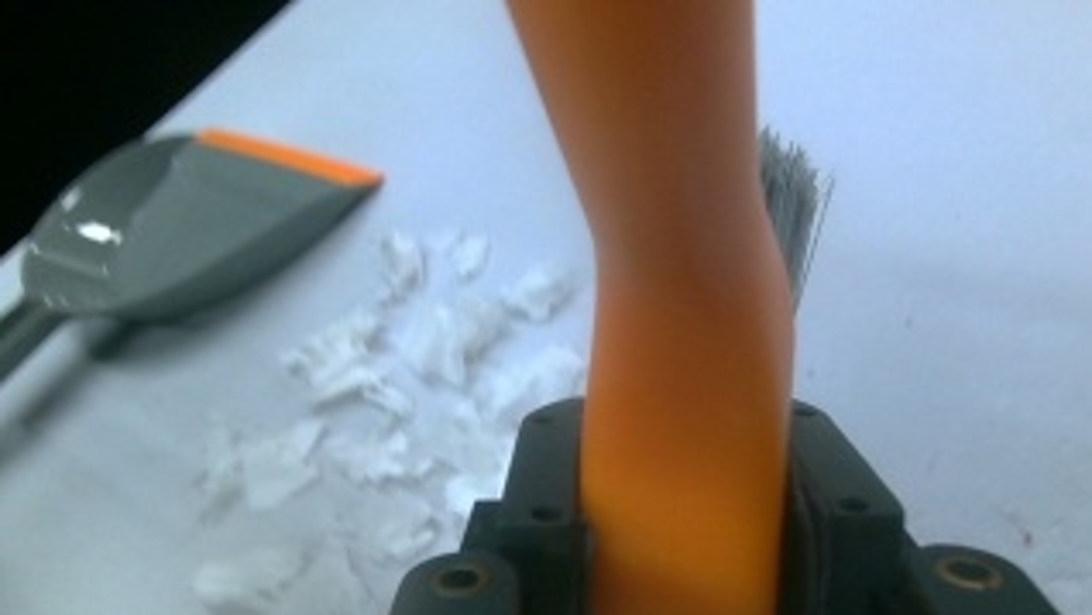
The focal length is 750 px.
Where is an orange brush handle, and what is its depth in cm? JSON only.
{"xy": [664, 575], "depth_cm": 8.0}
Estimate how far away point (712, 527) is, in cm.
8.0
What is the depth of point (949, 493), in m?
0.211
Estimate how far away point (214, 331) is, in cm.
36.0
